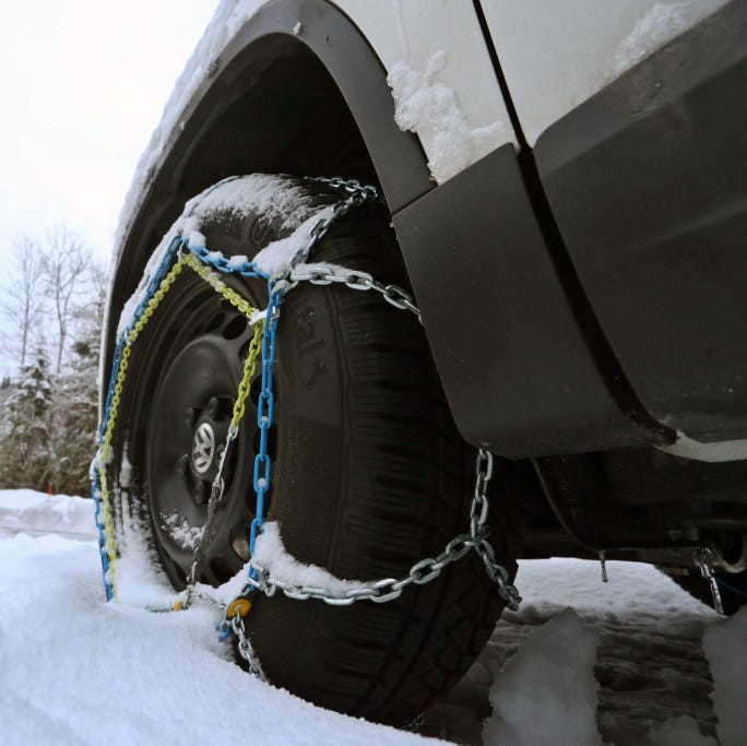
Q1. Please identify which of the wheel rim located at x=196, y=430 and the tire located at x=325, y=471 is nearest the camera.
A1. tire

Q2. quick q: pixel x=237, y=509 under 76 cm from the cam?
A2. No

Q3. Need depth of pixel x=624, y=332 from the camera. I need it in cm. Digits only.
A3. 71.7

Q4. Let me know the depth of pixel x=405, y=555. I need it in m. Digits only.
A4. 0.926

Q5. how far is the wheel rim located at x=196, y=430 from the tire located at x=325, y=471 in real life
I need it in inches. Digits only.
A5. 13.9

